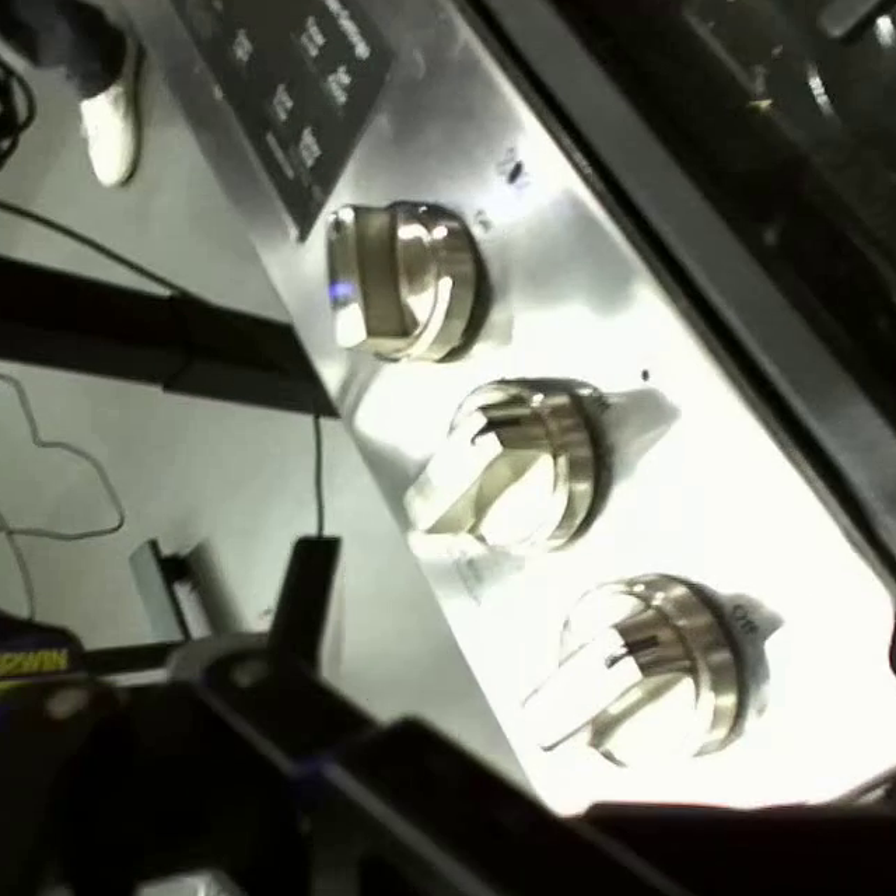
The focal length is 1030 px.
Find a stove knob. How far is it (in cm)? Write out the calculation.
Position in the image: (643, 693)
Endpoints: (624, 765), (661, 575)
Size in pixels = √((661 - 624)² + (765 - 575)²) = 194 px
Physical size ≈ 5.1 cm
Depth = focal length · physical size / size in pixels = 1030 · 5.1 / 194 = 27.1 cm
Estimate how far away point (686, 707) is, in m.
0.254
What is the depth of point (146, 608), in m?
1.883
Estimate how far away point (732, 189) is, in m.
0.300
